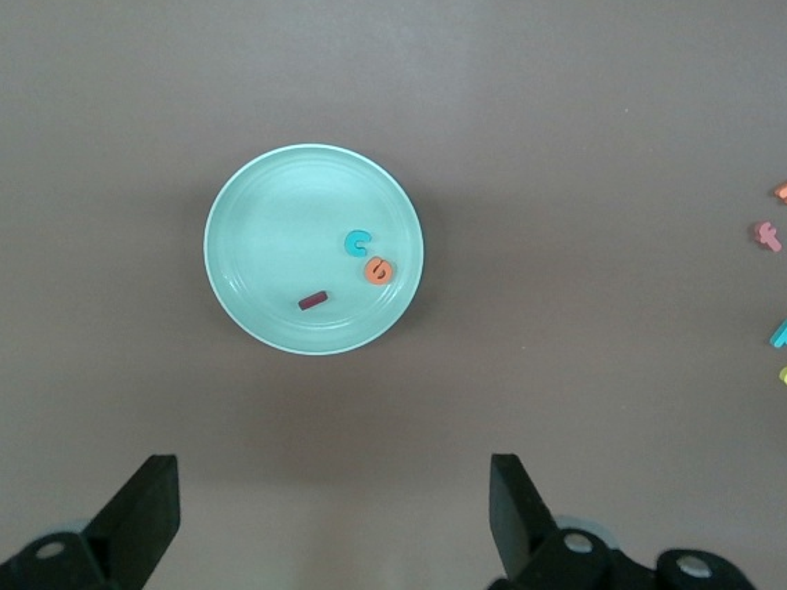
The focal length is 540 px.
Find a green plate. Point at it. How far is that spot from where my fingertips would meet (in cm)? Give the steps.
Where the fingertips would meet: pixel (335, 466), depth ~ 16.4 cm
Green plate: pixel (284, 216), depth ~ 49.6 cm
Forward = object depth - fingertip depth = 49.6 - 16.4 = 33.2 cm
Right of the fingertips ~ -6.8 cm
Down from the fingertips ~ -10.7 cm
Total distance = sqrt(forward**2 + right**2 + down**2) = sqrt(33.2**2 + (-6.8)**2 + (-10.7)**2) = 35.5 cm
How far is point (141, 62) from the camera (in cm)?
45.9
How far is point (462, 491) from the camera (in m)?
0.590
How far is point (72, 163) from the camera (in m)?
0.481
